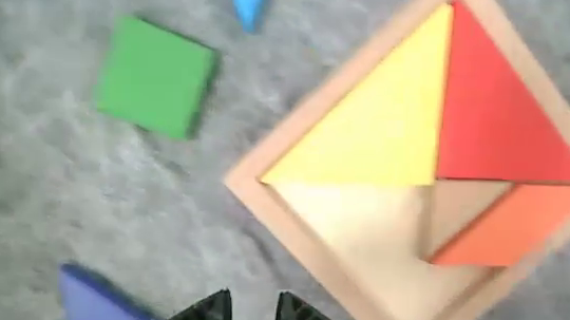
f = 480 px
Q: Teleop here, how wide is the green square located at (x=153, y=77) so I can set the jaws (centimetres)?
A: Around 3.9 centimetres, I'd say.
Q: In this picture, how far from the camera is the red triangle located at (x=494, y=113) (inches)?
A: About 7.3 inches from the camera.
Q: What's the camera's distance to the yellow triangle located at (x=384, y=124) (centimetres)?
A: It's about 18.4 centimetres away.
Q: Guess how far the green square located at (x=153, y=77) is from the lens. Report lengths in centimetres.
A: It's 17.8 centimetres away.
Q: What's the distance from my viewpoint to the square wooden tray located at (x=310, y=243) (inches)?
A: About 7.7 inches from the camera.
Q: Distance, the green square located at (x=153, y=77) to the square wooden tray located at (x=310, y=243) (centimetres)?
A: approx 8.8 centimetres
